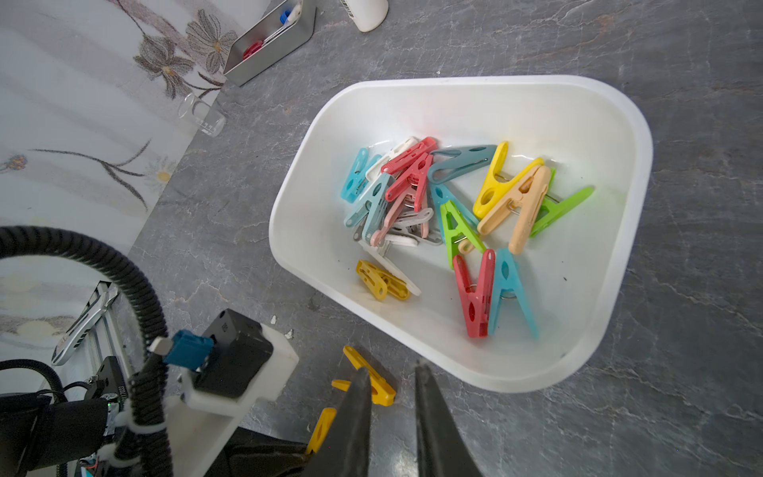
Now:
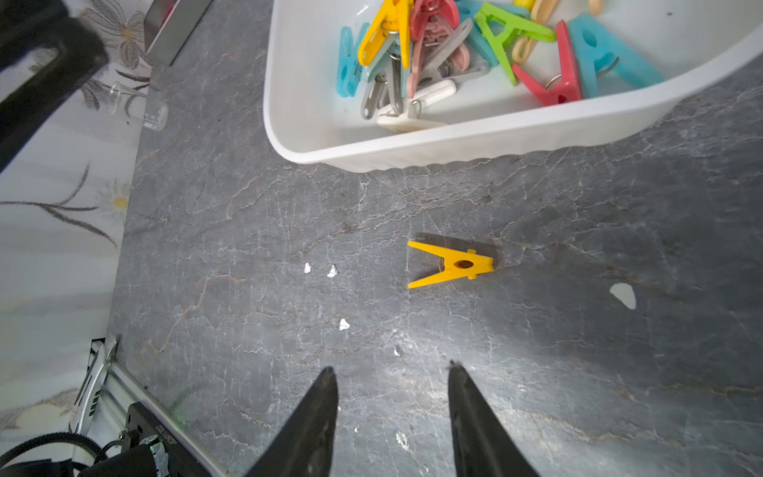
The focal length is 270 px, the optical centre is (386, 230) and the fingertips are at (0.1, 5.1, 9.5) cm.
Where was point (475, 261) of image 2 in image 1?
[379, 392]
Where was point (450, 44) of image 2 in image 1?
[416, 219]
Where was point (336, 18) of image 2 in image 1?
[361, 138]
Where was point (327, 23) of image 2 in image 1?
[353, 139]
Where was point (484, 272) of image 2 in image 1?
[382, 405]
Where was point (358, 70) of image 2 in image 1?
[361, 186]
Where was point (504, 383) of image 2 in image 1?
out of view
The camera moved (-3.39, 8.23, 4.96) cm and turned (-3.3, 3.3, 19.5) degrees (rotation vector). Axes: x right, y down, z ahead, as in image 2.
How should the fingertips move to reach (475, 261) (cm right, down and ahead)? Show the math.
In image 1: (379, 392)
Lens distortion: small, but non-square pixels can throw off triangulation
Depth by eye ~ 15.9 cm
Right of the camera = (x - centre x) * depth / focal length = (475 - 386) * 15.9 / 270 = 5.2 cm
Down from the camera = (y - centre y) * depth / focal length = (261 - 230) * 15.9 / 270 = 1.8 cm
Offset = (right, down, depth) - fingertips = (5.2, 1.8, 15.9) - (0.1, 5.1, 9.5) = (5.1, -3.3, 6.4) cm
Between the fingers? no
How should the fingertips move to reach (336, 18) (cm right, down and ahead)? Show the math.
In image 1: (361, 138)
Lens distortion: small
Corrected for the turn = (361, 138) rotated by (3.3, -3.3, -19.5) degrees = (312, 136)
Shift in y = 136 - 18 = 118 px
Pixels from centre = 136 - 230 = -94 px
Depth = (focal length * move down - pixels from centre * move ahead) / shift = (270 * 8.23 - (-94) * 4.96) / 118 = (2222.1 - (-466.24)) / 118 = 2688.34 / 118 = 22.8 cm
Right of the camera ~ -4.3 cm
Down from the camera ~ -16.7 cm
Offset = (right, down, depth) - fingertips = (-4.3, -16.7, 22.8) - (0.1, 5.1, 9.5) = (-4.4, -21.8, 13.3) cm
Between the fingers? no
